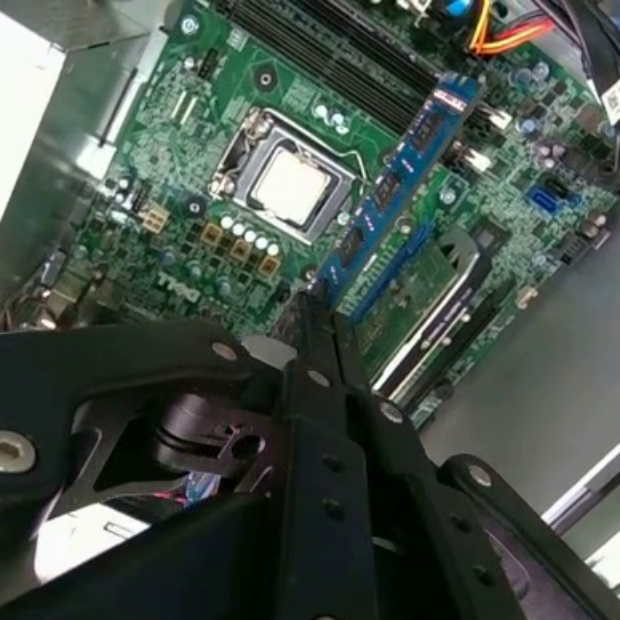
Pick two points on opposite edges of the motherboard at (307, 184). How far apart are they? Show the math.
Real size: about 25.7 cm
Opposite edges: (119, 134), (578, 258)
Apparent size = sqrt((578 - 119)^2 + (258 - 134)^2) = 475 px
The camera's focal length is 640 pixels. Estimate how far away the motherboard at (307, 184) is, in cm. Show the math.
Distance from the camera = focal length * real size / apparent size = 640 * 25.7 / 475 = 34.6 cm
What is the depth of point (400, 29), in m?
0.296
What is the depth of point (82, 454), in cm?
9.5
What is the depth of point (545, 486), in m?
0.277
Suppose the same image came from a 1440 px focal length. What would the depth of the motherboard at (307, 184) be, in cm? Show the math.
Distance from the camera = focal length * real size / apparent size = 1440 * 25.7 / 475 = 77.9 cm
